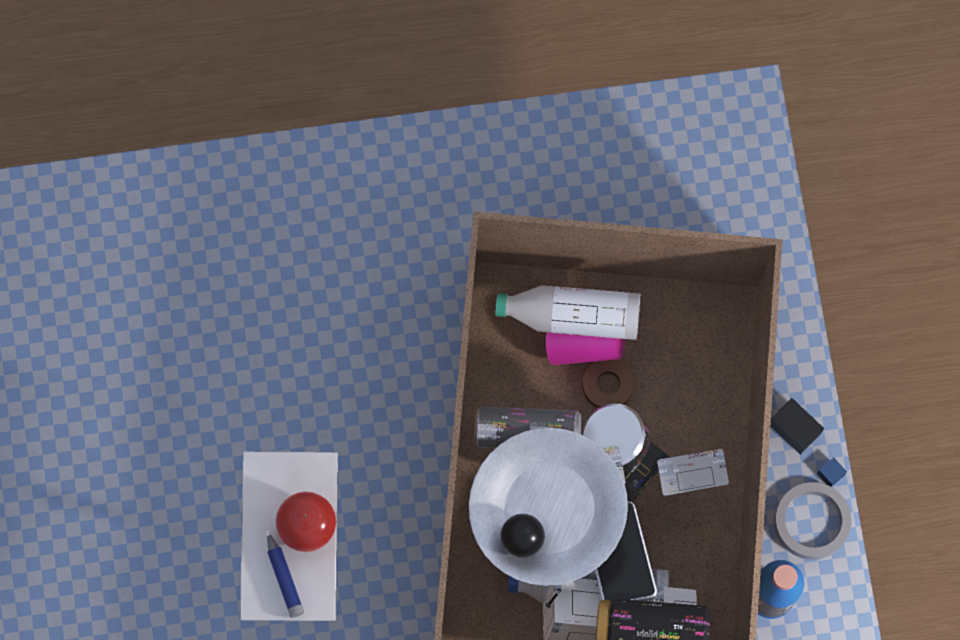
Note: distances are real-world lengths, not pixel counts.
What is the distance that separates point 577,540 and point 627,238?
0.399 metres

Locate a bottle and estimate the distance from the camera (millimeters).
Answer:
[779, 588], 4096 millimeters

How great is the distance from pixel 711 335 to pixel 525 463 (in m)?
0.367

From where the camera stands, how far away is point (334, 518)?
13.103ft

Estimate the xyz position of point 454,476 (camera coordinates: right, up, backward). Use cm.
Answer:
(-3.2, -19.7, -404.9)

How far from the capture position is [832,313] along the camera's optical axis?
5.026 metres

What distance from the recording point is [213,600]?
4.226 meters

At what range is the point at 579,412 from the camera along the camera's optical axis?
14.090ft

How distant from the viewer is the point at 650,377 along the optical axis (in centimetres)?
430.9

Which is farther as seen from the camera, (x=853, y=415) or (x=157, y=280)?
(x=853, y=415)

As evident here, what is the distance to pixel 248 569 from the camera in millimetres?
4023

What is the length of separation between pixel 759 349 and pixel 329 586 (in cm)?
66.5

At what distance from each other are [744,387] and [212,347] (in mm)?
716

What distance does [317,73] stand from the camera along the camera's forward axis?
5.100 metres

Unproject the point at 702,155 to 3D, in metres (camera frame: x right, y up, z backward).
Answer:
(0.304, 0.225, -4.388)

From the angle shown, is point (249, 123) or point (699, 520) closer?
point (699, 520)

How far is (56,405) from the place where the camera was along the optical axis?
428.4 centimetres
